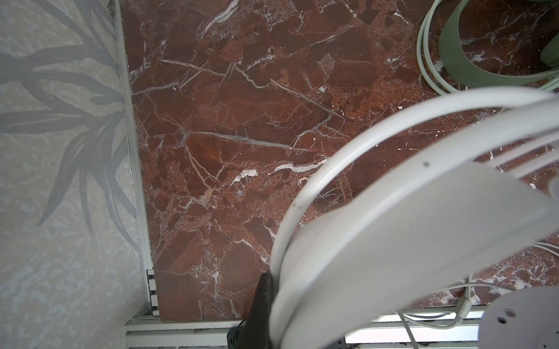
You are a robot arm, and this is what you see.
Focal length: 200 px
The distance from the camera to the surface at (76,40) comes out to 385 millimetres.
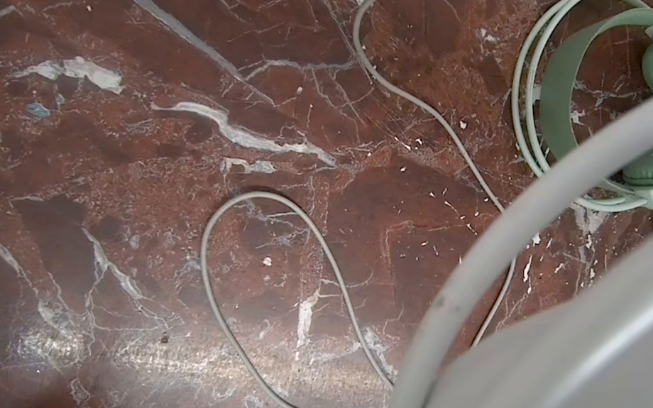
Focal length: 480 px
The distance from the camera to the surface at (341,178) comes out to 372 millimetres.
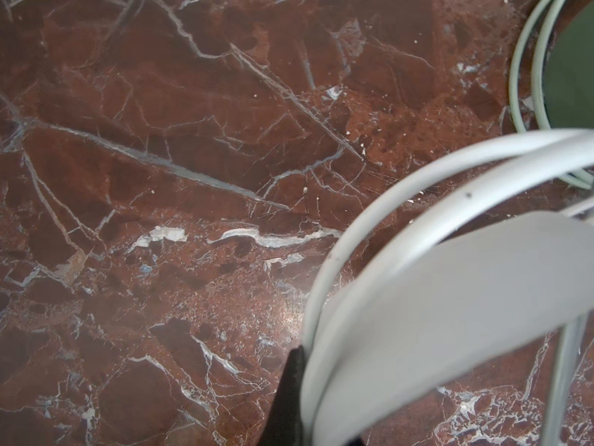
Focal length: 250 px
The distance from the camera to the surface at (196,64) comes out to 212 millimetres.
